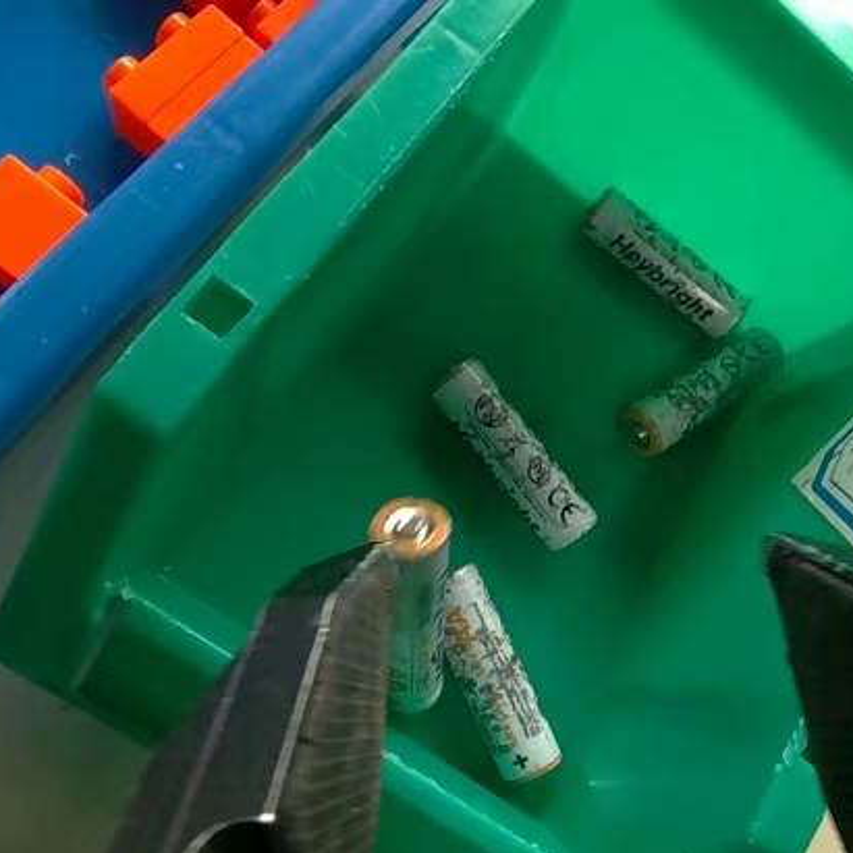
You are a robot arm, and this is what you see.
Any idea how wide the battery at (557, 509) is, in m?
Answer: 0.012 m.
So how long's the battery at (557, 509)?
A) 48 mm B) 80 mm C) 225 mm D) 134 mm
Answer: A) 48 mm
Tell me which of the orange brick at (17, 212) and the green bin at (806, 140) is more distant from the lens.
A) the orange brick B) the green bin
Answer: B) the green bin
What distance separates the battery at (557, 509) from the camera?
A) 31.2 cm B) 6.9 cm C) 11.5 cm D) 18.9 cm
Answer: D) 18.9 cm
